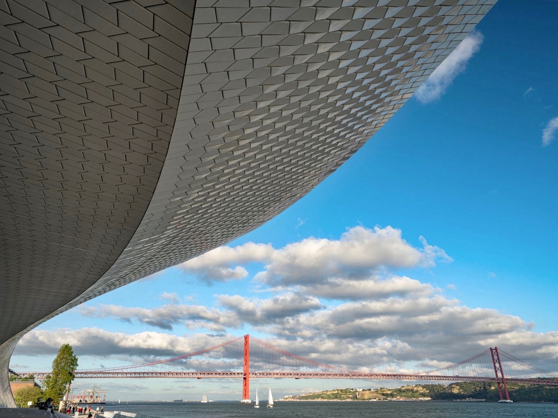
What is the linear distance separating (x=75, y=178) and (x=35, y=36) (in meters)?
4.88

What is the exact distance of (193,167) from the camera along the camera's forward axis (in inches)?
364

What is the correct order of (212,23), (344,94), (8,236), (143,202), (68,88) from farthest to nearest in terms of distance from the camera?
(8,236) → (143,202) → (344,94) → (68,88) → (212,23)

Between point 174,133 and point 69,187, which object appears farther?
point 69,187

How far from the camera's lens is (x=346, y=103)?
29.7ft

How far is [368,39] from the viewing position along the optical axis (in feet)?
22.5

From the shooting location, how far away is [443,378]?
68.8 m

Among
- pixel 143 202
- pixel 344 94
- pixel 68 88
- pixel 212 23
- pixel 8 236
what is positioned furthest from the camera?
pixel 8 236

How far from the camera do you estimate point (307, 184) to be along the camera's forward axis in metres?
14.9

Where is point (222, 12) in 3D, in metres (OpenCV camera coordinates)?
(-0.69, -2.41, 4.72)

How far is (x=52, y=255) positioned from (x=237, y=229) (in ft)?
26.1

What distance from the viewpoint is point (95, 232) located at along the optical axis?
13219mm

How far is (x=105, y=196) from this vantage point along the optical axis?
10705 mm

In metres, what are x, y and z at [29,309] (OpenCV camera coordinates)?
(-15.24, 6.14, 23.25)

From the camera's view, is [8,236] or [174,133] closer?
[174,133]

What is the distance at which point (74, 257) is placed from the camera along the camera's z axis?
15.7 metres

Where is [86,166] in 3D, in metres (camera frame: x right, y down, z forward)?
(-4.53, -1.00, 9.01)

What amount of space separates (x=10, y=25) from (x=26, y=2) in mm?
579

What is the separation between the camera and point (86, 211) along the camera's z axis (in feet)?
38.4

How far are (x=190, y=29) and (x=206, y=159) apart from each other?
405 cm

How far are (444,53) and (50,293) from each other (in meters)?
21.4

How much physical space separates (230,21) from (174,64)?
151 centimetres
